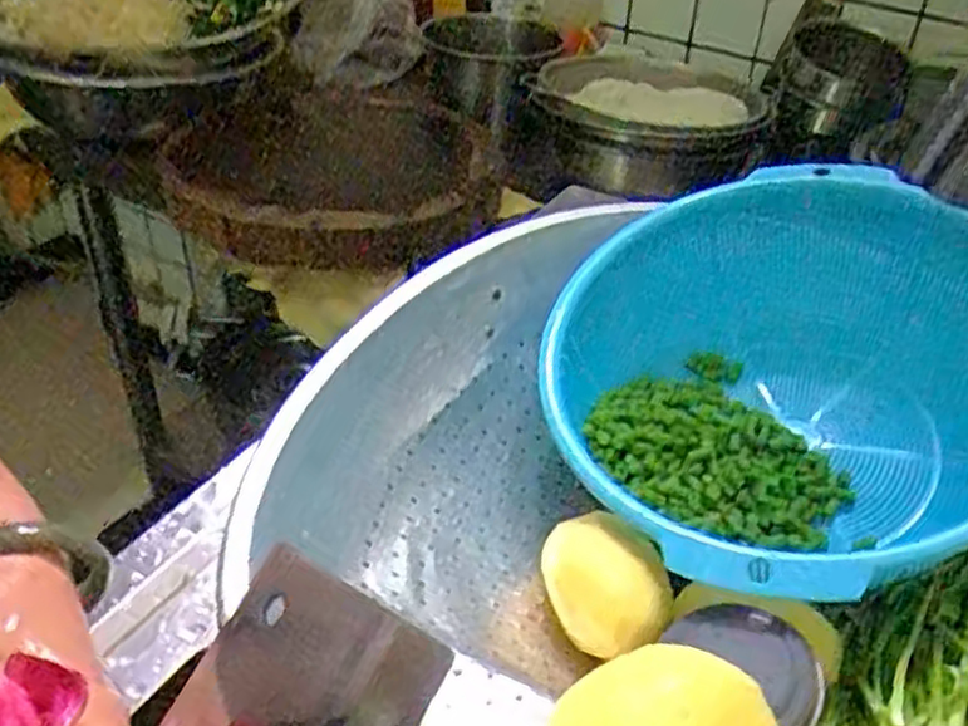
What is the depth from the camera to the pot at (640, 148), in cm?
107.3
